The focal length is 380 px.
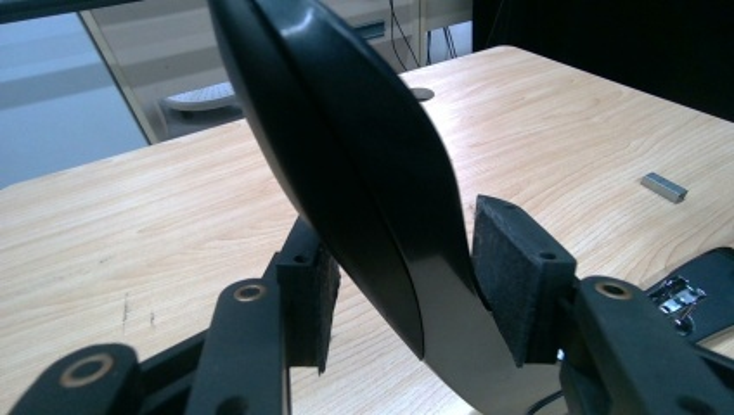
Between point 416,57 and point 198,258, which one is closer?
point 198,258

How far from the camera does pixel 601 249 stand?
31.0 cm

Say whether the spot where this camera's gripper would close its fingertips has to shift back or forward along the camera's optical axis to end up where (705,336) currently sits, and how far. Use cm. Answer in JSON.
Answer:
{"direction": "forward", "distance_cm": 12.2}

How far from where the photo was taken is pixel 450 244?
0.070 meters

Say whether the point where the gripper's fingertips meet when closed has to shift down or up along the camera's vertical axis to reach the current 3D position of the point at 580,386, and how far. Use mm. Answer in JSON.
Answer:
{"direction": "down", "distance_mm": 21}

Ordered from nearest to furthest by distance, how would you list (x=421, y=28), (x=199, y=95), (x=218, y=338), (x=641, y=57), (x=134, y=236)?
(x=218, y=338) < (x=134, y=236) < (x=641, y=57) < (x=421, y=28) < (x=199, y=95)

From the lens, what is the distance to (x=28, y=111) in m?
1.121

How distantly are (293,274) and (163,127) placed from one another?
6.324 feet

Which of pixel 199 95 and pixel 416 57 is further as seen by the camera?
pixel 199 95

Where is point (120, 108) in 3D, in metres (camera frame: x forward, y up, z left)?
(1.250, 0.333, 0.830)

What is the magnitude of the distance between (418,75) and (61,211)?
20.30 inches

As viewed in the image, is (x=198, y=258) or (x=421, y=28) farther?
(x=421, y=28)

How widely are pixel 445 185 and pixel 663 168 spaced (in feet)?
1.413

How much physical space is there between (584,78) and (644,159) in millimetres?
213

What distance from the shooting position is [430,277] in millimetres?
72

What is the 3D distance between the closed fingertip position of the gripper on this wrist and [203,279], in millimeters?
262

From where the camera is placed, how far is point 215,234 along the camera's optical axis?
363 millimetres

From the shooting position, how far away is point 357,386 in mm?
242

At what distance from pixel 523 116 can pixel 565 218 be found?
0.194 m

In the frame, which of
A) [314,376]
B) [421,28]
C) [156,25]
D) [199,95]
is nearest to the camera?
[314,376]

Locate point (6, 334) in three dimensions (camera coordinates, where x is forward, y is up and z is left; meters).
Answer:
(0.293, -0.100, 0.283)

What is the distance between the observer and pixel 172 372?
6.1cm

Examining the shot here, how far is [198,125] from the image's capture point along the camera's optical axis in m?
1.802

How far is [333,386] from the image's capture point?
244 mm

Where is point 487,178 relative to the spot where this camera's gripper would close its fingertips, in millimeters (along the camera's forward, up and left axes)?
(279, 37, -115)

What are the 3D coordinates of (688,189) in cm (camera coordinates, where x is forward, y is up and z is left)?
(35.4, 1.7, -30.5)

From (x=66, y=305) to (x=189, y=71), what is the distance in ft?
4.153
